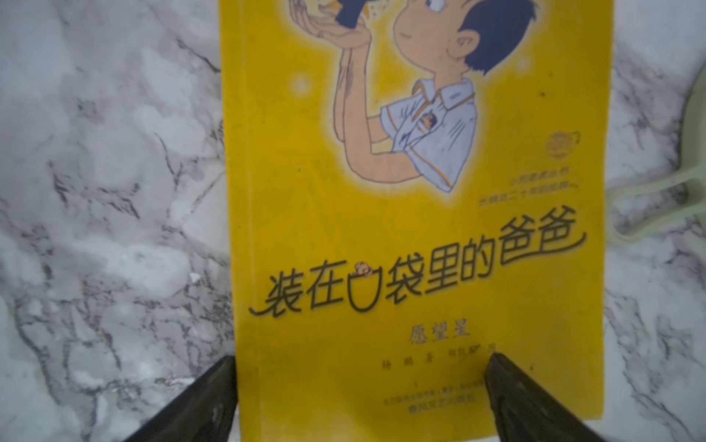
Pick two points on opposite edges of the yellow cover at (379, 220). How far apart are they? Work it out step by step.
True size: about 14.0 cm
Opposite edges: (230, 220), (602, 220)
Size in the image = 602 - 230 = 372 px
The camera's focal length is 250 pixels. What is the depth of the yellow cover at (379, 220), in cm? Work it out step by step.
Distance = focal length * true size / size in the image = 250 * 14.0 / 372 = 9.4 cm
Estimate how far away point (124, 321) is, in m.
0.088
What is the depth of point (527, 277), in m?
0.093
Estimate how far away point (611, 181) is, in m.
0.102
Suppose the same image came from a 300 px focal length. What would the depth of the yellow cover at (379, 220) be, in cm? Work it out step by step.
Distance = focal length * true size / size in the image = 300 * 14.0 / 372 = 11.3 cm
